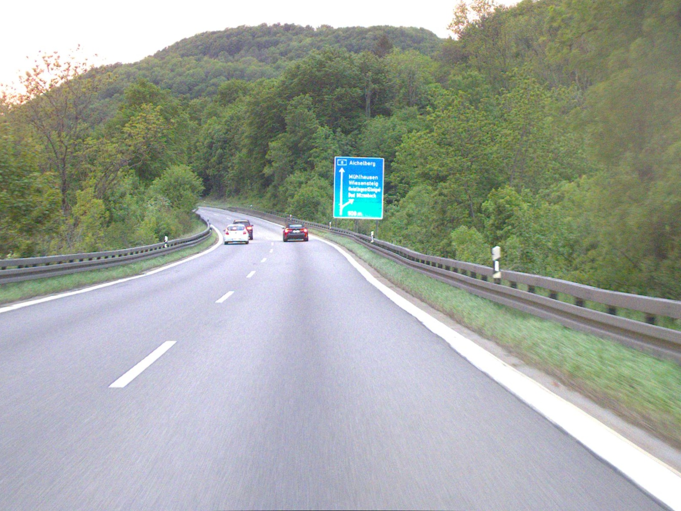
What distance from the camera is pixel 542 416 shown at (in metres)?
12.1

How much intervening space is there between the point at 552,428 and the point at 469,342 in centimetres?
848

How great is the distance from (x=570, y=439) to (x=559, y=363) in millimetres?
5468

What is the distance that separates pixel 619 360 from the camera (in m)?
14.0

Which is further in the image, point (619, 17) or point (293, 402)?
point (619, 17)

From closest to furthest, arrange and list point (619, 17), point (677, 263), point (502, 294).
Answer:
1. point (502, 294)
2. point (677, 263)
3. point (619, 17)

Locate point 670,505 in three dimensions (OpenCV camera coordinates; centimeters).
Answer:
(185, 139, 819)

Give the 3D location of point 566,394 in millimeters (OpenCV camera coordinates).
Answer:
(2148, 1316, 13860)

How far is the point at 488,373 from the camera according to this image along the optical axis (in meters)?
15.8

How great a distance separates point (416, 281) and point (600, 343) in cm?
2416

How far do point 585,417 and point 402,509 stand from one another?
4.44 meters

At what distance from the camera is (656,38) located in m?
33.5

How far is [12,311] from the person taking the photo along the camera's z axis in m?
26.5

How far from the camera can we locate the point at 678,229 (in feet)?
120

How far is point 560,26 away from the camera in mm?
44679

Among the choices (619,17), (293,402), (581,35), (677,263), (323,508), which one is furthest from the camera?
(581,35)

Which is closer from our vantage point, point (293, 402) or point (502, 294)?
point (293, 402)

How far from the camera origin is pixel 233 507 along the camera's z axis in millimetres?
8072

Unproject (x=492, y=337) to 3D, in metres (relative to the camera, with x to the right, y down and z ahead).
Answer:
(2.19, 1.17, 20.98)

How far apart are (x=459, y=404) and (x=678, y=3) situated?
2205 cm

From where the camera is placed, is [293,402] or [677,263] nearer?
[293,402]

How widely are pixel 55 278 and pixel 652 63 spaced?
1595 centimetres

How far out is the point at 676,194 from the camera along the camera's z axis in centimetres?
3179
